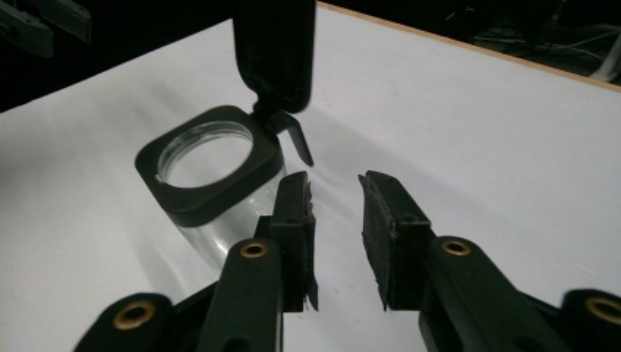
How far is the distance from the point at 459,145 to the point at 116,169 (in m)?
0.322

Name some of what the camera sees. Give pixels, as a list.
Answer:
- jar (213, 176)

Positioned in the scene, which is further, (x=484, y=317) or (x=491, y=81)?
(x=491, y=81)

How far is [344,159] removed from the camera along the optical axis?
0.278m

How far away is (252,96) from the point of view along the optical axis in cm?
37.1

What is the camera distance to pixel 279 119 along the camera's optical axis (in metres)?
0.195

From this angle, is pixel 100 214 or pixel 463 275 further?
pixel 100 214

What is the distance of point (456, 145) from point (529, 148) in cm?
5.6

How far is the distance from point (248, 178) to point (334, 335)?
103 mm

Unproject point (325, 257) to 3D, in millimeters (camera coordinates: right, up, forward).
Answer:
(11, -56, 217)

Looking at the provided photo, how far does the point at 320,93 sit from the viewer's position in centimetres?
35.2

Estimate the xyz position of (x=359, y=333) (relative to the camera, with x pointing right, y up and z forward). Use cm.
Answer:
(2.8, -9.1, 18.2)

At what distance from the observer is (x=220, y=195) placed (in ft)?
0.525

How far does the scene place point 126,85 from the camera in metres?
0.428

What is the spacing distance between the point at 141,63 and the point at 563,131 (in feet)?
1.704

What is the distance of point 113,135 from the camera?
35.4 centimetres

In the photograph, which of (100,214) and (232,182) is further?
(100,214)

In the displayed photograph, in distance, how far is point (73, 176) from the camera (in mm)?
316
